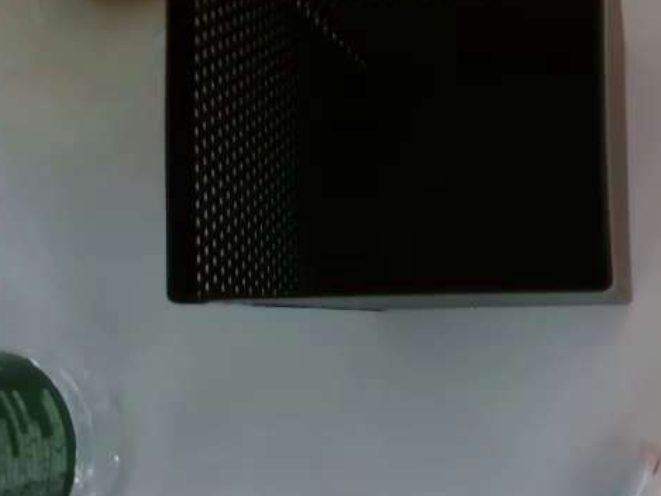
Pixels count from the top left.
Give the 3D distance separating point column 200, row 216 and point column 4, row 455. I need it in mm. No need to be exact. Digits only. 105
Give the 3D distance separating point column 51, row 362 and point column 417, row 455. I need it in mm. No need to be exact. Digits only. 126
Give the 3D distance separating point column 86, row 320 and point column 616, row 286. I need it in mm. No need to be exact. Digits only. 193
